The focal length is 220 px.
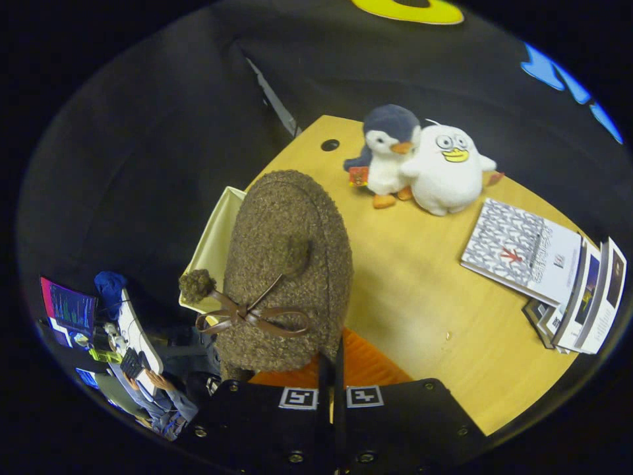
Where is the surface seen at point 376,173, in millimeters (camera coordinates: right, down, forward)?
(108, -136, 373)

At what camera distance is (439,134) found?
0.926ft

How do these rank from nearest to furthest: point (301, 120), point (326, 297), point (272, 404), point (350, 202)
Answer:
point (272, 404) < point (326, 297) < point (350, 202) < point (301, 120)

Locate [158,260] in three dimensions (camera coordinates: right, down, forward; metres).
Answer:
(-0.768, 0.118, 0.839)

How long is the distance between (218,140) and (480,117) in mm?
924

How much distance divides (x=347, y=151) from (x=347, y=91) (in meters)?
0.27

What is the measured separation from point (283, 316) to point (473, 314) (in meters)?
0.38

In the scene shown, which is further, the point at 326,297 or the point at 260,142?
the point at 260,142

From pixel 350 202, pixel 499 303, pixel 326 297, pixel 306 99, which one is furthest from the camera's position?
pixel 306 99

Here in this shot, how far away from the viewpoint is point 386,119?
0.872 ft

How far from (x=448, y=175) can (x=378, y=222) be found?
185 mm

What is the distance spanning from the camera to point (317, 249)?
116 mm

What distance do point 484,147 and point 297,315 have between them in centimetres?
63.2

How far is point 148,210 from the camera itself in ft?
2.27

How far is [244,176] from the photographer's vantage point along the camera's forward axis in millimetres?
971

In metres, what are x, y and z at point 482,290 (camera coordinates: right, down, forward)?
(0.310, 0.111, 0.305)

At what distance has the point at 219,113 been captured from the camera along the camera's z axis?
671 millimetres

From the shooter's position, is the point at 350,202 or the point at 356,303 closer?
the point at 356,303

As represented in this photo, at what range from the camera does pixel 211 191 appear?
88.5 centimetres

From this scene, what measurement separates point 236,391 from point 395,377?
0.07 meters

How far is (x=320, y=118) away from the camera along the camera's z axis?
0.67 m

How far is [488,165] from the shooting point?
28.3cm

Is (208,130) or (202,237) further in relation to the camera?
(208,130)
